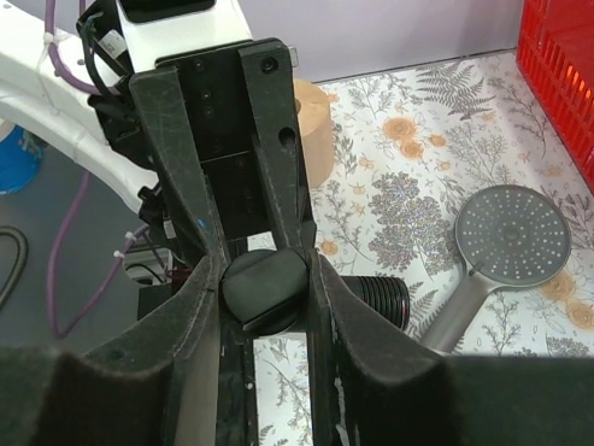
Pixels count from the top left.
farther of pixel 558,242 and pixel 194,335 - pixel 558,242
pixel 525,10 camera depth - 63.2 cm
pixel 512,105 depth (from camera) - 67.2 cm
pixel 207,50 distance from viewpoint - 21.2 cm
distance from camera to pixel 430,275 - 55.0 cm
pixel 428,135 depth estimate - 66.1 cm
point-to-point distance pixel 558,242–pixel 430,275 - 13.6 cm
